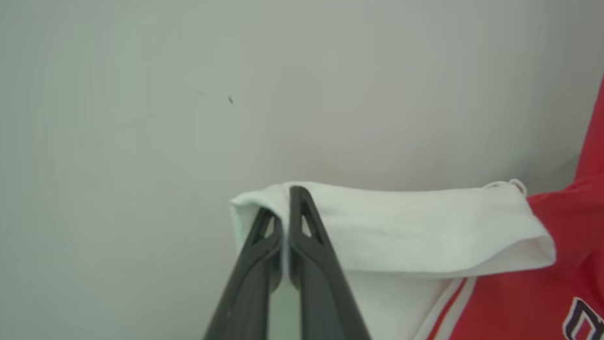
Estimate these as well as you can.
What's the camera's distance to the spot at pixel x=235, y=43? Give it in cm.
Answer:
It's roughly 34.3cm from the lens.
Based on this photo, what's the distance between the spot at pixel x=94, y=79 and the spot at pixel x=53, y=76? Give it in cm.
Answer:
The distance is about 3.5cm.
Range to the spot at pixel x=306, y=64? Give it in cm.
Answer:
It's about 38.7cm away.
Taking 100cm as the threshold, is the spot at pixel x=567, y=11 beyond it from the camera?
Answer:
No
